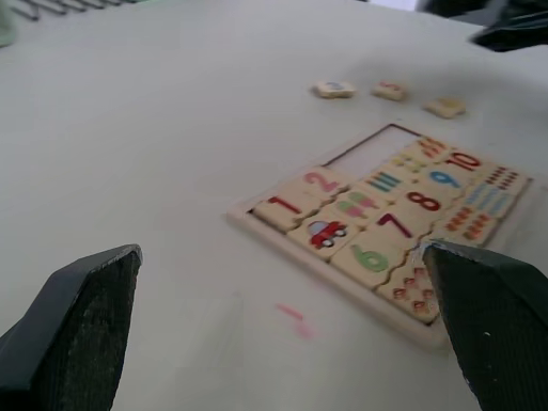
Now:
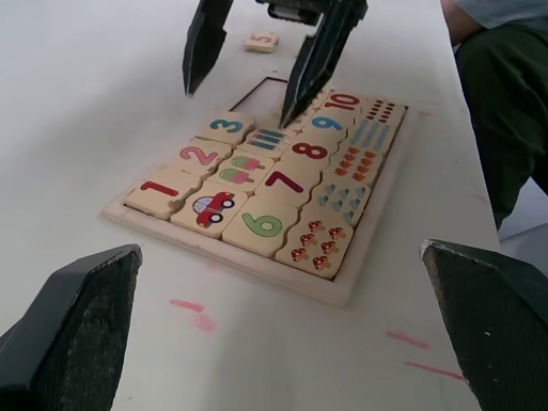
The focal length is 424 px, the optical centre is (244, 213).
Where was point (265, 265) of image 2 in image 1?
[366, 295]
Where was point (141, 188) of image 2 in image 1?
[268, 201]
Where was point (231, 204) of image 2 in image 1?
[343, 233]
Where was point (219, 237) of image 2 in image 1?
[327, 260]
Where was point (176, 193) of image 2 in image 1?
[300, 212]
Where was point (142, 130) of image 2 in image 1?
[270, 150]
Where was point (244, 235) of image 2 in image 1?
[350, 264]
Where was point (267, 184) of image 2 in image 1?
[379, 223]
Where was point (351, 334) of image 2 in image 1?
[439, 380]
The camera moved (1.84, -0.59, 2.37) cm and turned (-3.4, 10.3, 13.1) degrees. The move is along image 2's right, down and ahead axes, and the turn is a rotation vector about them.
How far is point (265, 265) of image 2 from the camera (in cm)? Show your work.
Same point in image 1: (366, 295)
Lens distortion: small
Corrected for the turn = (366, 295) rotated by (3.4, -10.3, -13.1) degrees = (298, 247)
Shift in x = 298 - 265 = 33 px
Pixels from centre = 298 - 244 = 54 px
Depth = (focal length * move right - pixels from centre * move ahead) / shift = (424 * 1.84 - 54 * 2.37) / 33 = (780.16 - 127.98) / 33 = 652.18 / 33 = 19.8 cm
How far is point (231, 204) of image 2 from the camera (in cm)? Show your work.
Same point in image 1: (343, 233)
Lens distortion: small
Corrected for the turn = (343, 233) rotated by (3.4, -10.3, -13.1) degrees = (265, 194)
Shift in x = 265 - 231 = 34 px
Pixels from centre = 265 - 244 = 21 px
Depth = (focal length * move right - pixels from centre * move ahead) / shift = (424 * 1.84 - 21 * 2.37) / 34 = (780.16 - 49.77) / 34 = 730.39 / 34 = 21.5 cm
